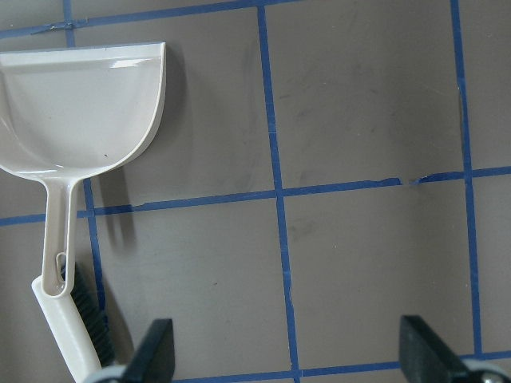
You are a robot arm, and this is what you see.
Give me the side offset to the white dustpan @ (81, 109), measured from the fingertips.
In the left-right direction, the white dustpan @ (81, 109) is displaced from the claw by 23.5 cm left.
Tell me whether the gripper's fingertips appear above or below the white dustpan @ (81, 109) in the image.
The gripper's fingertips appear below the white dustpan @ (81, 109) in the image.
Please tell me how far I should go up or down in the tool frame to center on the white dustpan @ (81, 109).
In the gripper frame, the vertical correction needed to align with the white dustpan @ (81, 109) is 13.2 cm up.
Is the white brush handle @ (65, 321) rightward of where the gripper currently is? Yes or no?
No.
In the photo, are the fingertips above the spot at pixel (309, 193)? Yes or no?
No.
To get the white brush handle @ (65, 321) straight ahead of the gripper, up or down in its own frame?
To aim directly at the white brush handle @ (65, 321), the end effector must shift, in its own frame, down.
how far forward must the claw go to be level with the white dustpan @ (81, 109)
Moving straight along its axis, the tool tip reaches the level of the white dustpan @ (81, 109) after 31.8 cm.
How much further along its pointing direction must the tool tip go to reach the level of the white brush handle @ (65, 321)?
The remaining forward travel before the fingers are even with the white brush handle @ (65, 321) is 26.1 cm.
